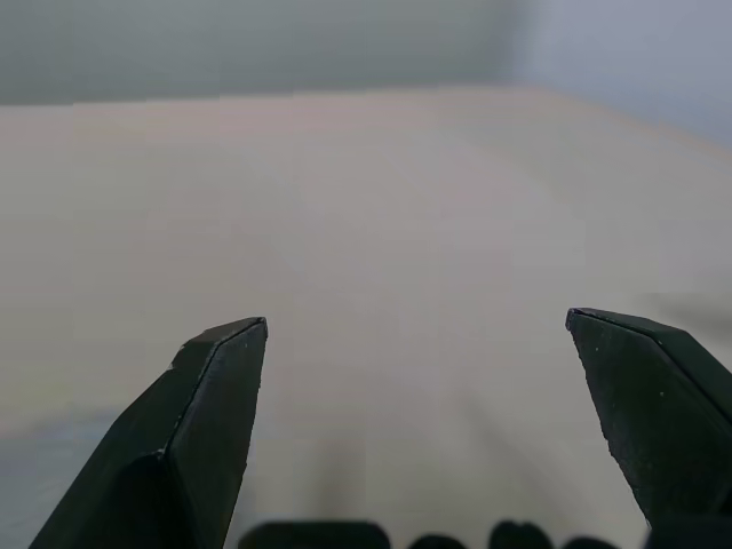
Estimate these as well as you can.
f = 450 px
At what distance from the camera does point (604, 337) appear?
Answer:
Approximately 9.1 centimeters
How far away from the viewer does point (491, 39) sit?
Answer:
Approximately 91.2 centimeters
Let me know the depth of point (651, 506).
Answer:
Approximately 7.4 centimeters
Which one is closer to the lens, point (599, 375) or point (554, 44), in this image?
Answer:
Point (599, 375)
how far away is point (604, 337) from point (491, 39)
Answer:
Approximately 98.3 centimeters
